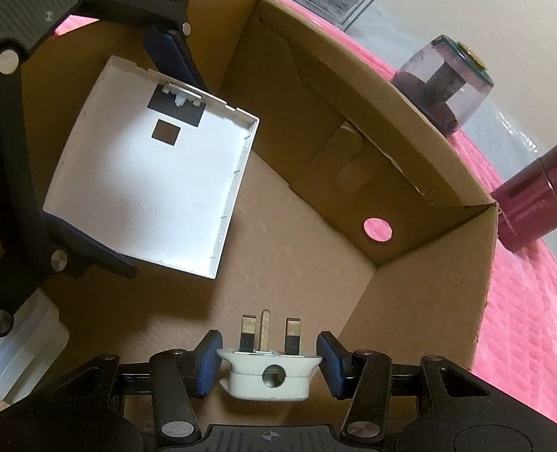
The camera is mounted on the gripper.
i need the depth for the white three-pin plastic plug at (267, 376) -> The depth is 11.4 centimeters.
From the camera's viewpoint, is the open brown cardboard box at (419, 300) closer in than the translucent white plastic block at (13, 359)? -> No.
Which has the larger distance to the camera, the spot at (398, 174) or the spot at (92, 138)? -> I think the spot at (398, 174).
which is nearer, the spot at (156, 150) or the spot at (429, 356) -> That would be the spot at (429, 356).
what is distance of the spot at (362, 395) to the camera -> Its depth is about 7.0 centimeters.
